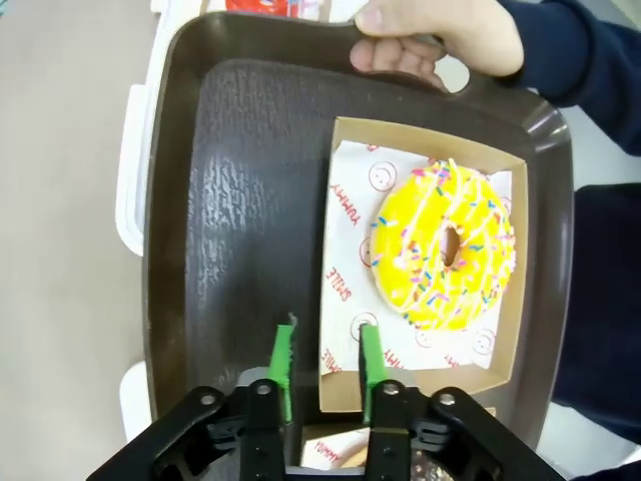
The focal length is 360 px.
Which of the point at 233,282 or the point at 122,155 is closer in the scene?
the point at 233,282

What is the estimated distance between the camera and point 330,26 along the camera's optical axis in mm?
170

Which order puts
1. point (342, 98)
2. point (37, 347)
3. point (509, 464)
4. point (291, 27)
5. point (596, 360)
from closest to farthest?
point (509, 464), point (291, 27), point (342, 98), point (37, 347), point (596, 360)

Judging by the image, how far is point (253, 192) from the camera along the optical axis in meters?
0.197

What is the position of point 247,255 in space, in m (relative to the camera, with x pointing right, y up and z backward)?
(-0.040, -0.003, -0.197)

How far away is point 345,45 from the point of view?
0.186 meters

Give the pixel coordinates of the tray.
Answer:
[240,150]

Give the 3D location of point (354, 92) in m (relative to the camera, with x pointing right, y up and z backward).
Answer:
(0.021, 0.097, -0.211)

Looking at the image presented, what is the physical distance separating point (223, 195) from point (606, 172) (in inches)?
103.59

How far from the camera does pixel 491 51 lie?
0.161m

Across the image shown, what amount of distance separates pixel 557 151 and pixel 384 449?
0.264 m

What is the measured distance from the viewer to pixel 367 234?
209 millimetres

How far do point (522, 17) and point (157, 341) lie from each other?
0.857 ft

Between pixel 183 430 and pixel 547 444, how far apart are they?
214.9cm

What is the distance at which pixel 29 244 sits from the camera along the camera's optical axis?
312 mm

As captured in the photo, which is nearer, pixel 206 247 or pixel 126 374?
pixel 206 247

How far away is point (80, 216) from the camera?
330 mm

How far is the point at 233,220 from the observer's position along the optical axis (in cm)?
19.4
